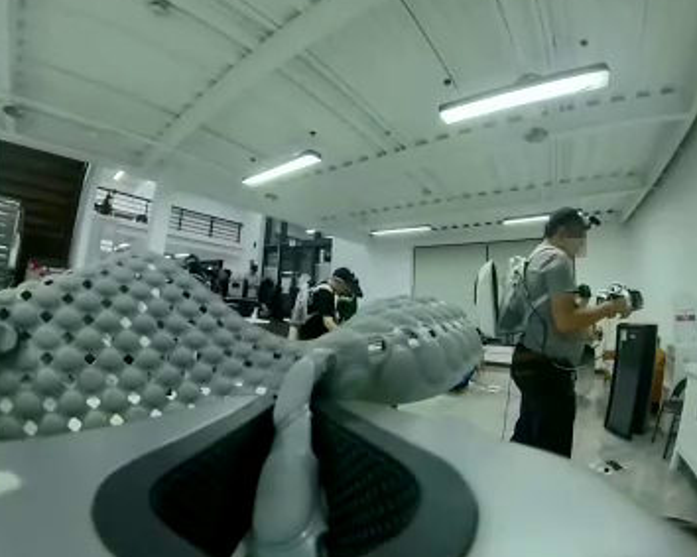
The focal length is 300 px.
Q: Estimate the distance between the camera and the spot at pixel (83, 136).
a. 3.64 m
b. 2.37 m
A: b
Q: Is the distance from the camera to the spot at pixel (46, 56) greater than the distance to the spot at pixel (400, 140)?
a. No
b. Yes
A: a
Q: How far does the spot at pixel (83, 136) sit from the spot at pixel (306, 247)?
a. 4.04 m
b. 1.00 m
c. 0.50 m
d. 2.01 m
A: a
Q: Estimate how far the spot at pixel (325, 215) lies from the spot at pixel (46, 56) in the physical scene.
a. 4.27 m
b. 2.67 m
A: a
Q: the spot at pixel (99, 97) or the spot at pixel (325, 215) nearer to camera
a. the spot at pixel (99, 97)
b. the spot at pixel (325, 215)
A: a
